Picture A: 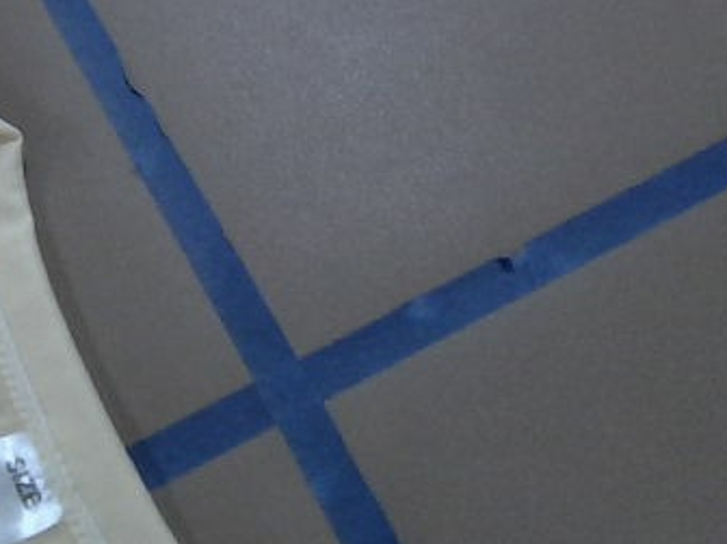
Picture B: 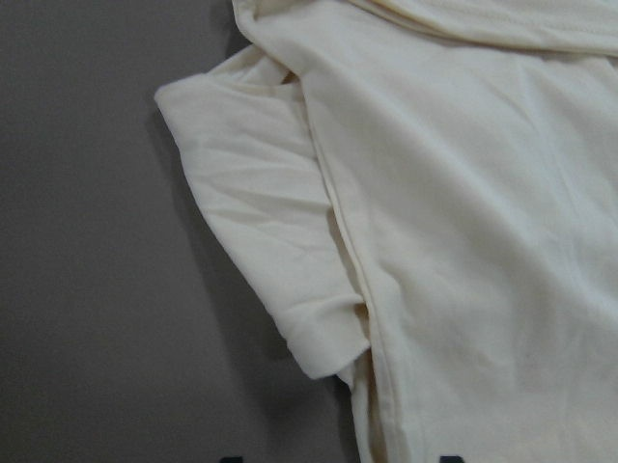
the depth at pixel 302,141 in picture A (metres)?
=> 0.221 meters.
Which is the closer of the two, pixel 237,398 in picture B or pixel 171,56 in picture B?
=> Pixel 237,398 in picture B.
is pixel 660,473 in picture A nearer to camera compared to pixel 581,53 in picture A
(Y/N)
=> Y.
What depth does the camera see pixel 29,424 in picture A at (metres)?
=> 0.193 meters.
